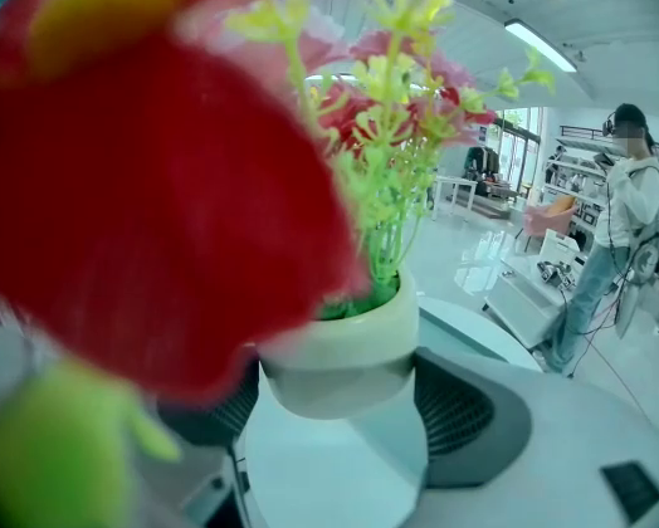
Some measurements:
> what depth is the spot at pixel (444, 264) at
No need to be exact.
Maybe 73 inches.
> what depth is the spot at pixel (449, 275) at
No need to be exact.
Maybe 66 inches.
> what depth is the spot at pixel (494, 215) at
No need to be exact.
Maybe 128 inches.
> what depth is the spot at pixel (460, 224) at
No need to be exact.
Maybe 114 inches.
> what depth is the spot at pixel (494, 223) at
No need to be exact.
Maybe 118 inches.
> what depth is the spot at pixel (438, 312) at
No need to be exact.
Maybe 15 inches.
